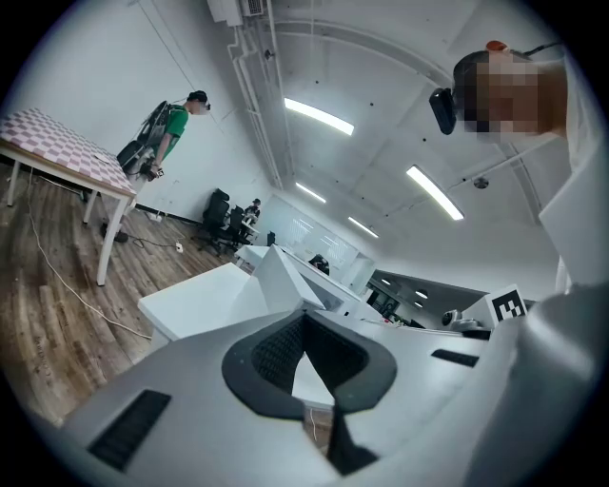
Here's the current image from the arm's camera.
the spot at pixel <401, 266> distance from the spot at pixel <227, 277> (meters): 4.88
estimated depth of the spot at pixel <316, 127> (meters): 3.03
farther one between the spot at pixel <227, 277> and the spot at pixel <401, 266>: spot at pixel <401, 266>
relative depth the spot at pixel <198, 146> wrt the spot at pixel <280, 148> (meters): -2.13
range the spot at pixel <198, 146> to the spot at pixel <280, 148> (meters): 2.75
